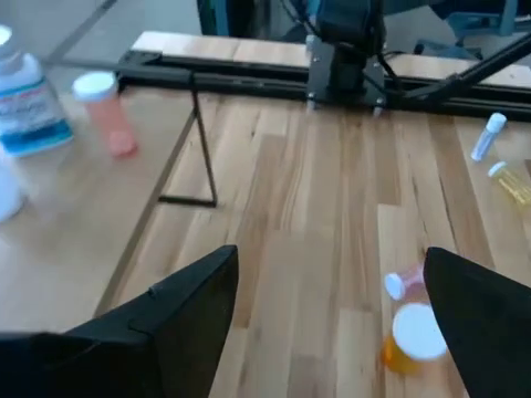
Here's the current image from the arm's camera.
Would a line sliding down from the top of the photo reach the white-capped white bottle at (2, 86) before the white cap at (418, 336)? yes
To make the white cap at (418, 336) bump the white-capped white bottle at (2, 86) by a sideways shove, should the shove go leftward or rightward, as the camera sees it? leftward
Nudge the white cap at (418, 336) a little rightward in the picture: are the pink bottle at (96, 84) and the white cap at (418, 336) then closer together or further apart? further apart
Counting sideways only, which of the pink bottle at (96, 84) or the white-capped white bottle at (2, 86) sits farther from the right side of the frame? the white-capped white bottle
